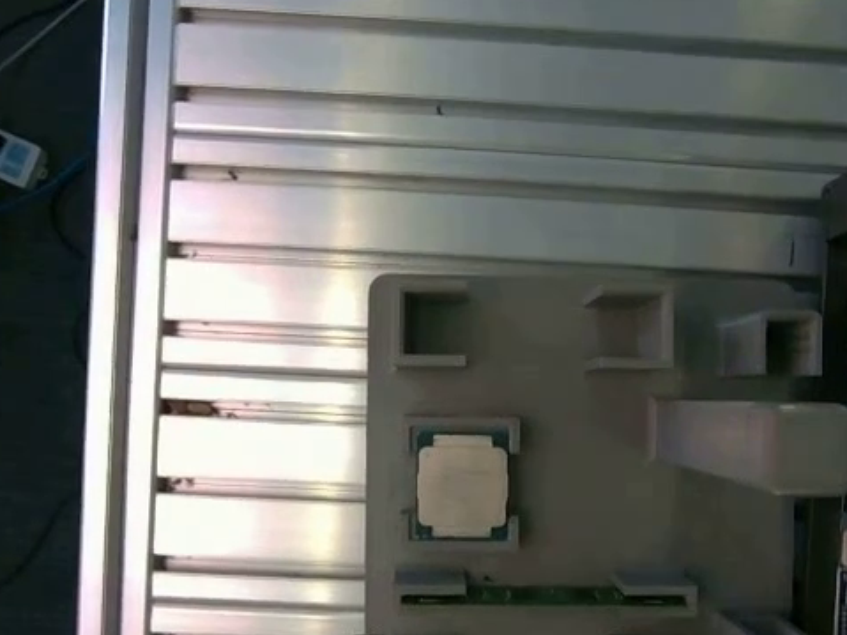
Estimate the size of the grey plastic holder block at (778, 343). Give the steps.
Actual size ≈ 4.5 cm
Edge pixels: (720, 343), (821, 343)
Apparent size = 821 - 720 = 101 px
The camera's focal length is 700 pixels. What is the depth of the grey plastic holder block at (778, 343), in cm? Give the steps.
Distance = focal length × actual size / apparent size = 700 × 4.5 / 101 = 31.2 cm
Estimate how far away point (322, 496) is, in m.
0.354
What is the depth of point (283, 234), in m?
0.353
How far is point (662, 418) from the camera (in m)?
0.339
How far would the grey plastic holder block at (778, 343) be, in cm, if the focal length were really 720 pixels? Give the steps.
Distance = focal length × actual size / apparent size = 720 × 4.5 / 101 = 32.1 cm
